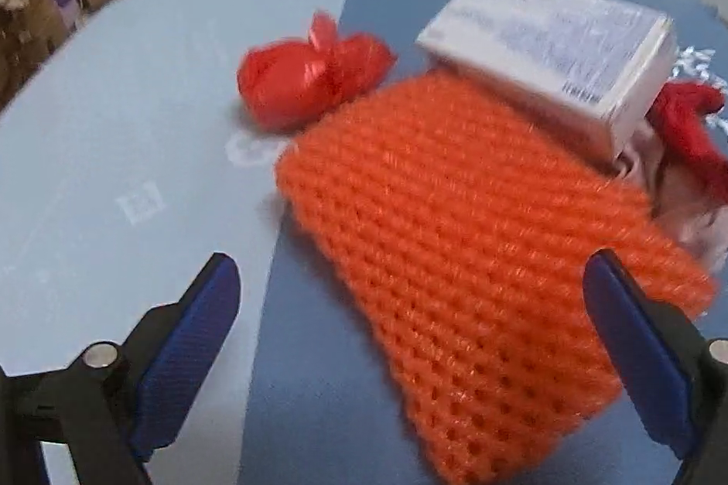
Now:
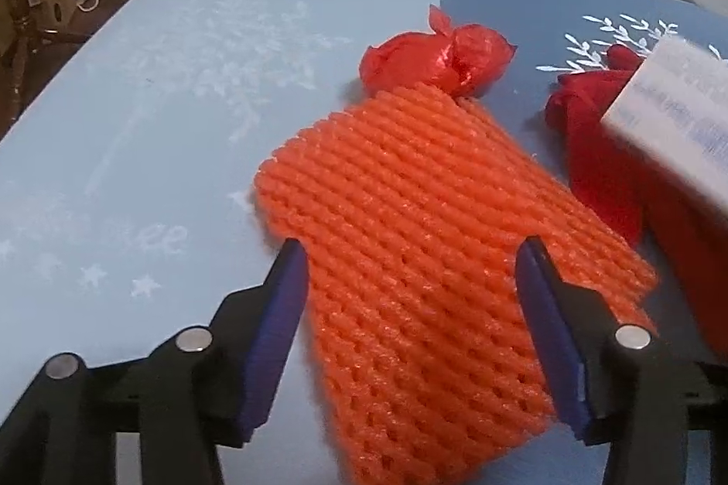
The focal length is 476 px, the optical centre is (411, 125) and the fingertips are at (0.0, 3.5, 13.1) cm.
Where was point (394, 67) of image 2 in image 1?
[269, 82]
